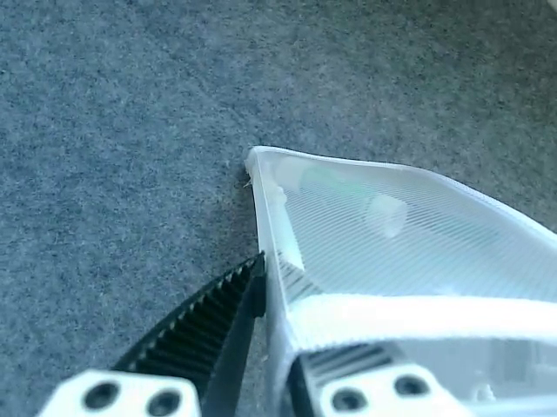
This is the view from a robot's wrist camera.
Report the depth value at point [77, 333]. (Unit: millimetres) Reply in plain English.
Point [77, 333] is at a depth of 239 mm.

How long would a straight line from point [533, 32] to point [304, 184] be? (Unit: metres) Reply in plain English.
The estimated distance from point [304, 184] to point [533, 32] is 0.275 m.

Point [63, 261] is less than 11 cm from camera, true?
No

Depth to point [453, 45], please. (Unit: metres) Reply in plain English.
From where the picture was taken, point [453, 45] is about 0.336 m away.

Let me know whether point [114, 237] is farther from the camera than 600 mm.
No

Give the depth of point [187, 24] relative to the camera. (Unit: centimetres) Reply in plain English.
Measured from the camera, point [187, 24] is 30.8 cm away.

